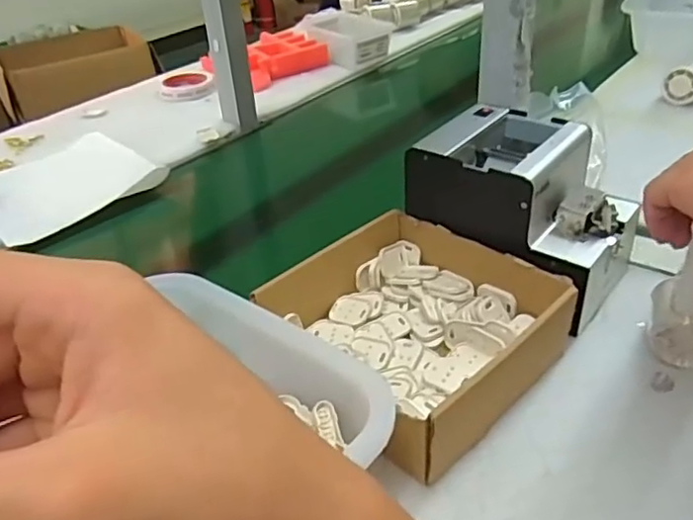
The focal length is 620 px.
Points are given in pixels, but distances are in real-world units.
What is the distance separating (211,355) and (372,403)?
0.256 m

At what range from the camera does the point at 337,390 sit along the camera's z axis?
1.399 ft

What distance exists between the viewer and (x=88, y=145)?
906 mm

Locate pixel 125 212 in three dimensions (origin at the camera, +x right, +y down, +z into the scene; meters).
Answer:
(-0.284, -0.062, 0.794)

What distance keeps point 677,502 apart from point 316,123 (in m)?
0.917

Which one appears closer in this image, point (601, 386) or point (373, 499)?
point (373, 499)

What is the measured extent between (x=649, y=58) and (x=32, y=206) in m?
1.059

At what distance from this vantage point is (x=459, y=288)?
562 millimetres

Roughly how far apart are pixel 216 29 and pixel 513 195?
0.575m

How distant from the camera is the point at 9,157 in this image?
0.938 metres

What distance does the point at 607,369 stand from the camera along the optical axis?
51.3cm

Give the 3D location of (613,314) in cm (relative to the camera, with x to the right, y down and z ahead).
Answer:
(24.4, 5.0, 56.6)

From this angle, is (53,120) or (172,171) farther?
(53,120)

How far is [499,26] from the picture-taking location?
0.639m

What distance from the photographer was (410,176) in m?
0.572

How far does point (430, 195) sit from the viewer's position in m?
0.566

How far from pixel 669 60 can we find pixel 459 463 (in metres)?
0.959

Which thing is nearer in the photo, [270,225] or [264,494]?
[264,494]

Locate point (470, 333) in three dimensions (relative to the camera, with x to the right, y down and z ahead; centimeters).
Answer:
(10.4, 6.2, 52.3)

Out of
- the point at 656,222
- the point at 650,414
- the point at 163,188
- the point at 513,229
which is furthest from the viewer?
the point at 163,188

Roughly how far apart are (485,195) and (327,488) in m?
0.414

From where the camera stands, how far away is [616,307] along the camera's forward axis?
574mm

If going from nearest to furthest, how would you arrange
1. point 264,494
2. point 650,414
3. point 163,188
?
point 264,494 < point 650,414 < point 163,188
